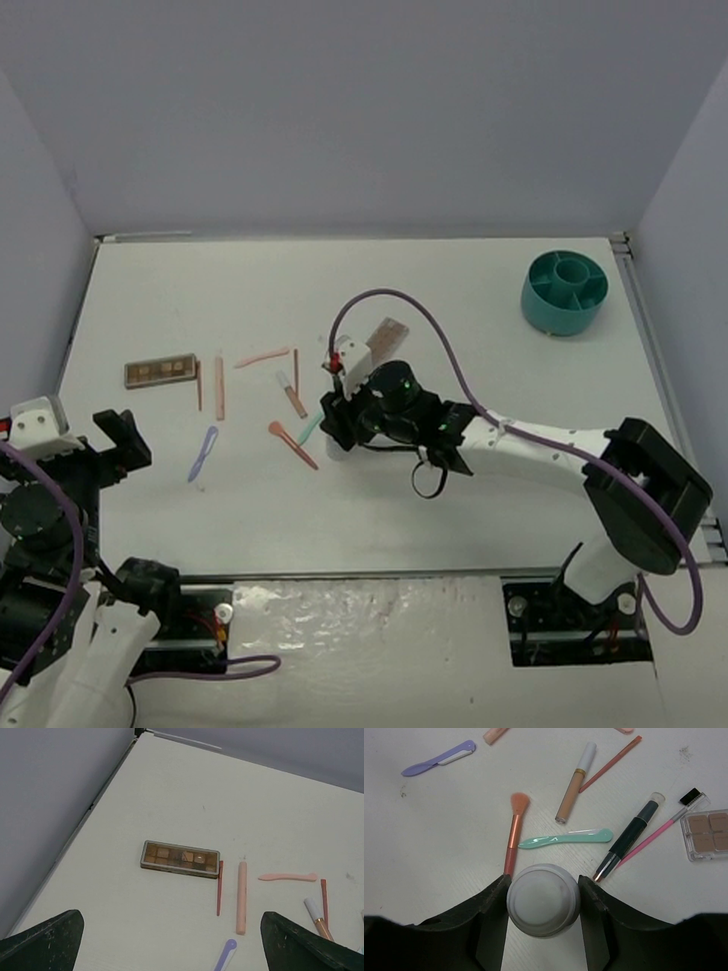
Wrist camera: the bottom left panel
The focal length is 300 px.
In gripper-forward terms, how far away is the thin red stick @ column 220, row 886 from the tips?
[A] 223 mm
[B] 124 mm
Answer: [A]
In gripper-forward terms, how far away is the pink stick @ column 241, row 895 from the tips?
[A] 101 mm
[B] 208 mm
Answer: [B]
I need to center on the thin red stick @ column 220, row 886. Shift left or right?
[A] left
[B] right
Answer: [B]
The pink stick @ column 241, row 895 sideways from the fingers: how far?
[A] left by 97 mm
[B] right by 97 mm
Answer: [B]
